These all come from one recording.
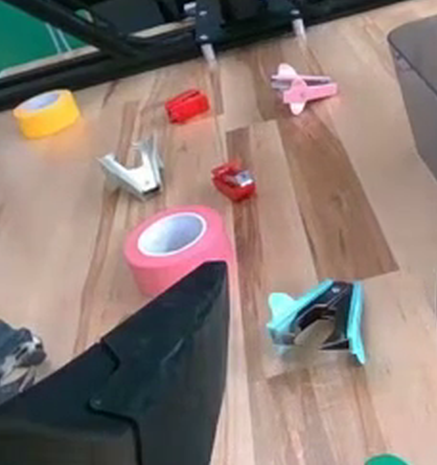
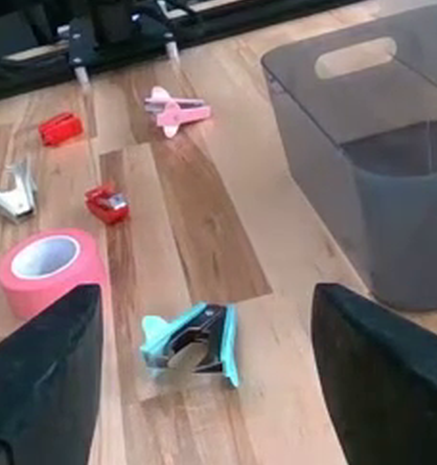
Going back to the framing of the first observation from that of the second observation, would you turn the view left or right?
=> Left
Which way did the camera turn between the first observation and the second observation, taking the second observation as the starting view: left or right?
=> Left
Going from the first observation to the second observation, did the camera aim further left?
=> No
